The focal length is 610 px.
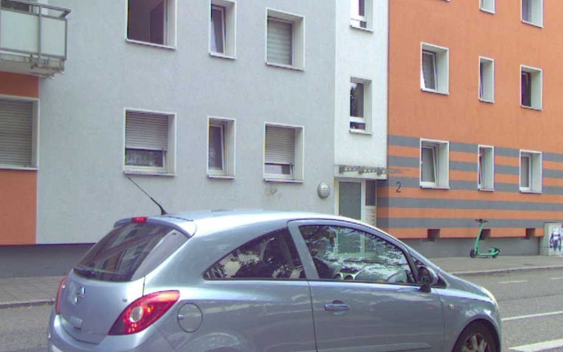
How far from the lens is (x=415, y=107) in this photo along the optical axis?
61.4ft

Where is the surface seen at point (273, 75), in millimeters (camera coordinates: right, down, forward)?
(-240, -2391, 15397)

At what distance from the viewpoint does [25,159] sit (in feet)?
38.0

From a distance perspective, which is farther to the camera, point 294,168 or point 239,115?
point 294,168

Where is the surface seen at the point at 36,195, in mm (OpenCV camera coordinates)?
(-4831, 365, 11425)

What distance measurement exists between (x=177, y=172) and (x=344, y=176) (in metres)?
5.66

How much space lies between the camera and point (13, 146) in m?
11.4

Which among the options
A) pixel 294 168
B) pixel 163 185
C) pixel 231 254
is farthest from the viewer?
pixel 294 168

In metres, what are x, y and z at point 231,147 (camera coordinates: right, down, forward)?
(-1.23, -0.64, 14.53)

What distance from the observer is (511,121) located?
21.9m

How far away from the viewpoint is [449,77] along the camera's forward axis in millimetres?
19788

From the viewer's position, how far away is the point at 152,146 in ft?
45.2

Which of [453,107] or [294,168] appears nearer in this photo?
[294,168]

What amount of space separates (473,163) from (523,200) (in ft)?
9.53

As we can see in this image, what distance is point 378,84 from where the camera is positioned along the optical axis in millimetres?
17876

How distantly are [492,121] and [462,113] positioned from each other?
1.62m

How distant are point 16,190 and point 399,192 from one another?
11043 mm

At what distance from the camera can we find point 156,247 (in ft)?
11.4

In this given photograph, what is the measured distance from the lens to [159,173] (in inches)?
520

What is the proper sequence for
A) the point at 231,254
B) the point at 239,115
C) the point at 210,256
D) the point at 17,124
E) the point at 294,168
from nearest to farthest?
the point at 231,254 → the point at 210,256 → the point at 17,124 → the point at 239,115 → the point at 294,168

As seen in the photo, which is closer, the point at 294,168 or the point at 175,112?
the point at 175,112

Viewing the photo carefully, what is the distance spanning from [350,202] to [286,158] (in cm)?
285

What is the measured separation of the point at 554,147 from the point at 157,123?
15891mm
